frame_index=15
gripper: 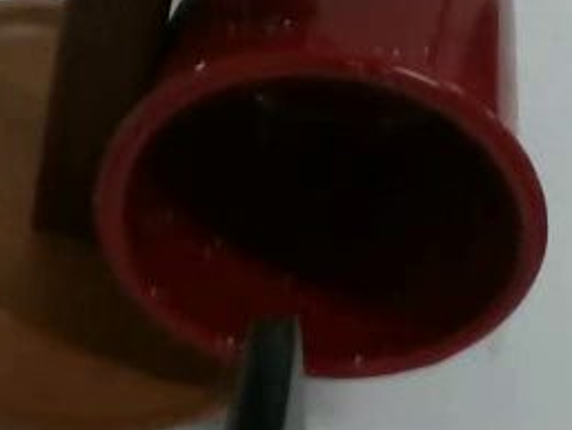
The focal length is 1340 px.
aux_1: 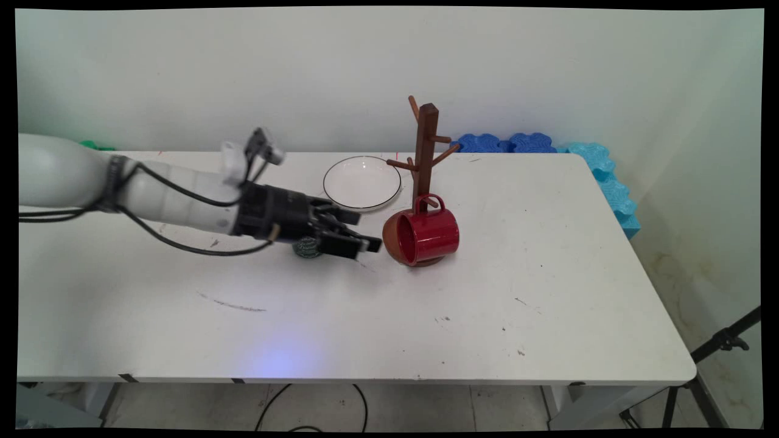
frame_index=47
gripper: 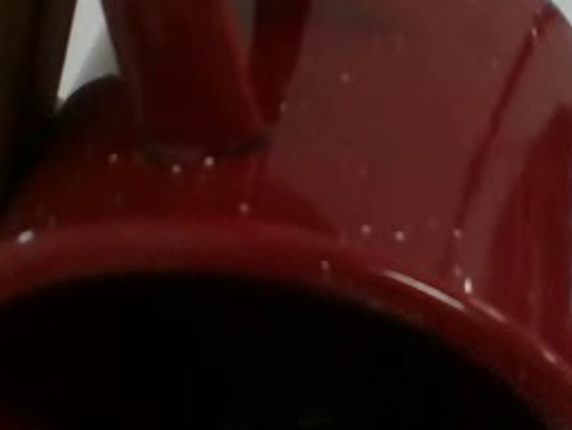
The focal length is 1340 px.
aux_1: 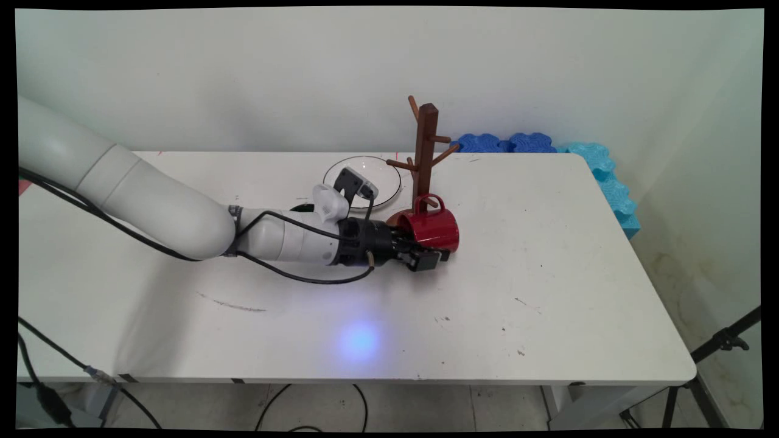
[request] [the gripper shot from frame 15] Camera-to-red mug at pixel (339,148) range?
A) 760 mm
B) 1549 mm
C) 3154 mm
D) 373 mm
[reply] D) 373 mm
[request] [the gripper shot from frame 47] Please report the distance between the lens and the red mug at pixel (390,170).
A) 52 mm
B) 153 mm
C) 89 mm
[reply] B) 153 mm
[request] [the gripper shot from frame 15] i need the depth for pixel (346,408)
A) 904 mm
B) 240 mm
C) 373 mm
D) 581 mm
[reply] C) 373 mm
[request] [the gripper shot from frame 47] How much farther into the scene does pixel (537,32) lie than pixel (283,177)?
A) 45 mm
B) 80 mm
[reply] A) 45 mm
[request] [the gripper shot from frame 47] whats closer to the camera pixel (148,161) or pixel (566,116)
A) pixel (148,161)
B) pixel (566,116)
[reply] A) pixel (148,161)
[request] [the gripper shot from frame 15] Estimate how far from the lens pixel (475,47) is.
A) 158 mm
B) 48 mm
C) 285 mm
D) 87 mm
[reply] C) 285 mm
